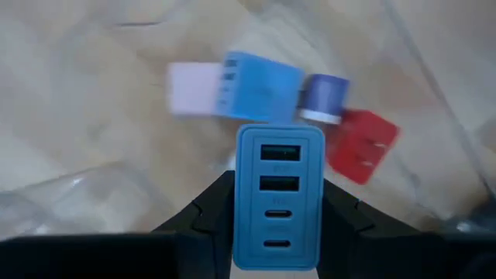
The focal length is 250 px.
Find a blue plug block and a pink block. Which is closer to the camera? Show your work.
Blue plug block: at (280, 156), depth ≈ 8.0 cm
Pink block: at (194, 77), depth ≈ 19.6 cm
Compare the depths: 8.0 < 19.6
Closer to the camera: blue plug block
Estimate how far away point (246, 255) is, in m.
0.08
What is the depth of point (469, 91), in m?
0.20
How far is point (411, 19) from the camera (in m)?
0.20
